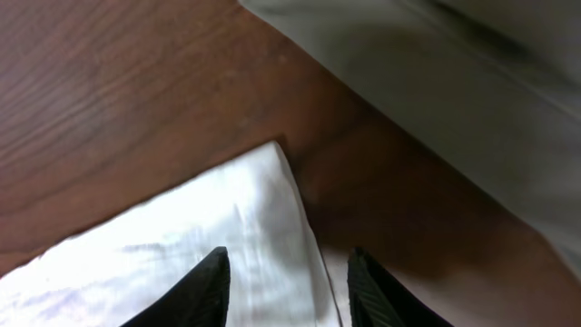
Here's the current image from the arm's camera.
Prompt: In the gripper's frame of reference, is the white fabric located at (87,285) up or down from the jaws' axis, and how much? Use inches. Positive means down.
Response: 2.3

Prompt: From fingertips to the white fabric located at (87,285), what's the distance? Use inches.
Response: 5.3

